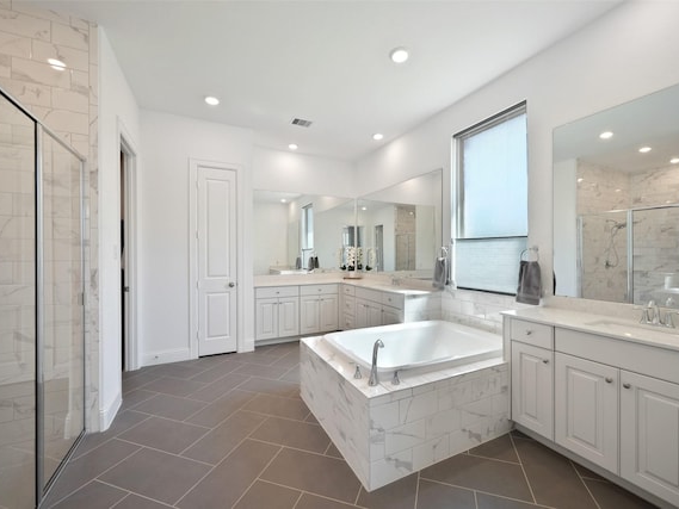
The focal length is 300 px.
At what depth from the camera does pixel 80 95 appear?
212 cm

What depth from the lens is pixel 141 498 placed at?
159cm

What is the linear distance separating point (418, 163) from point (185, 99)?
2.68m

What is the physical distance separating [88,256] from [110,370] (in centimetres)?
89

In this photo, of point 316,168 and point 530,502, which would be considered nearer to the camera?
point 530,502

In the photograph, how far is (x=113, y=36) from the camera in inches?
89.7

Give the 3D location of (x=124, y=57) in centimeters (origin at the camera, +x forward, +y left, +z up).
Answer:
(252, 176, 162)

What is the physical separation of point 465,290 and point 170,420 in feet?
9.34

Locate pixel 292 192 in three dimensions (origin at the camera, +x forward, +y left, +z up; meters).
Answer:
(4.66, 0.71, 0.95)

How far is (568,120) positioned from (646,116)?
1.47 feet

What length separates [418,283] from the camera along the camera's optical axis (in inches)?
150

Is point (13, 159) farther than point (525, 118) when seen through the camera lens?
No

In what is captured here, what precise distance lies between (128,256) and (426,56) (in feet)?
11.2

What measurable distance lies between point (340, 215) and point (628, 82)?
3630mm

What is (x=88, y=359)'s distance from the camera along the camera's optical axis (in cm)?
214

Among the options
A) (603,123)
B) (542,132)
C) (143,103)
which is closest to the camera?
(603,123)

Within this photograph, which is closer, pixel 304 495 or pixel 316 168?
pixel 304 495

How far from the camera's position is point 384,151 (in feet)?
14.4

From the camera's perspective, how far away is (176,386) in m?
2.88

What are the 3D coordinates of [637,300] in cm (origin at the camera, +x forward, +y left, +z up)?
(184, -186, -29)

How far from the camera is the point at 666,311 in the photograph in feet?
5.59

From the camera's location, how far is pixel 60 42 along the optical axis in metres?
2.07

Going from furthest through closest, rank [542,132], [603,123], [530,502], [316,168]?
[316,168] → [542,132] → [603,123] → [530,502]
